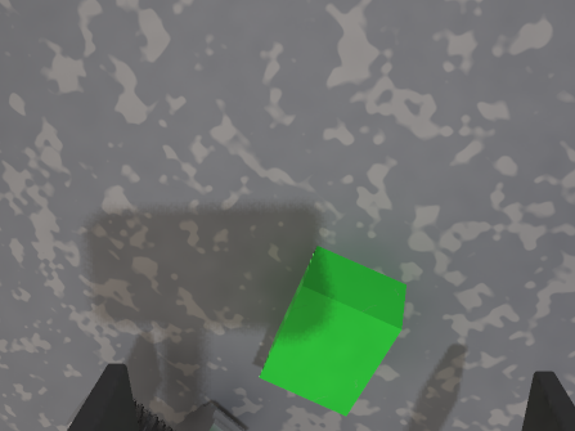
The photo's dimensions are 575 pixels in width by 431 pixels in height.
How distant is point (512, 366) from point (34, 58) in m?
0.165

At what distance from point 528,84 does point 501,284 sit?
2.25 inches

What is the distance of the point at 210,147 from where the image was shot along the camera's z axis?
15.5 cm

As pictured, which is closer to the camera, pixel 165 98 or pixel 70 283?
pixel 165 98

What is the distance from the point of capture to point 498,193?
0.462 feet

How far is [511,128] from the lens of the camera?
13.2cm

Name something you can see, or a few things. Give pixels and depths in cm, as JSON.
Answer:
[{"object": "block", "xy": [335, 331], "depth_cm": 15.1}]

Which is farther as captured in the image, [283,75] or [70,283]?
[70,283]

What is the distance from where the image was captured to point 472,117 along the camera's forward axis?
0.133 metres

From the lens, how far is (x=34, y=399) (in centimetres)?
23.6

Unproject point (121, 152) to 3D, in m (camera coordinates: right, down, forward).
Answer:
(-0.049, -0.019, 0.164)

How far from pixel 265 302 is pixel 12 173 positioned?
0.090 metres

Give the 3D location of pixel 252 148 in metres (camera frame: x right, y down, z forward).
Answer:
(-0.010, -0.018, 0.152)

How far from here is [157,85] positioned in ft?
0.492

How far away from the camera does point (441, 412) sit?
183mm

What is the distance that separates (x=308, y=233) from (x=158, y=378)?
3.60 inches

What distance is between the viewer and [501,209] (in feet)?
0.468
